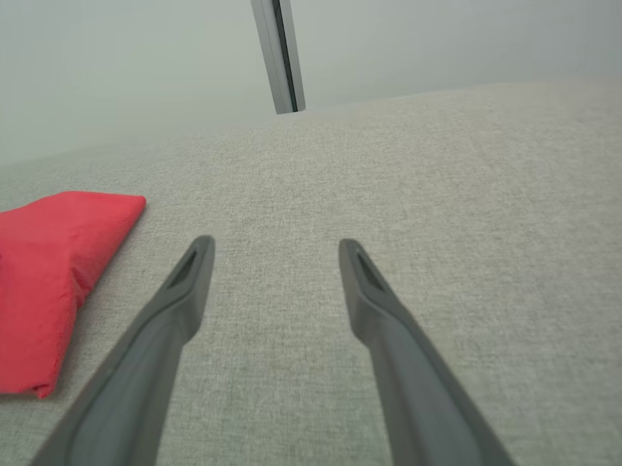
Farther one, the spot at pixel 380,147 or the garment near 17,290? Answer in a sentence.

It would be the spot at pixel 380,147.

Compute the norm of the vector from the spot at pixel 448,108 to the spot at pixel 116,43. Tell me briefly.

Around 0.624 meters.

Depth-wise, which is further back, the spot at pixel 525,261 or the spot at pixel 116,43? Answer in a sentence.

That's the spot at pixel 116,43.

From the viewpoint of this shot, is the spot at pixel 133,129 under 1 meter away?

yes

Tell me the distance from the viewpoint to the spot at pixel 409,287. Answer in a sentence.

I'd say 0.164 meters.

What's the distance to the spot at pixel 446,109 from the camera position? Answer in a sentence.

It's about 0.308 meters away.

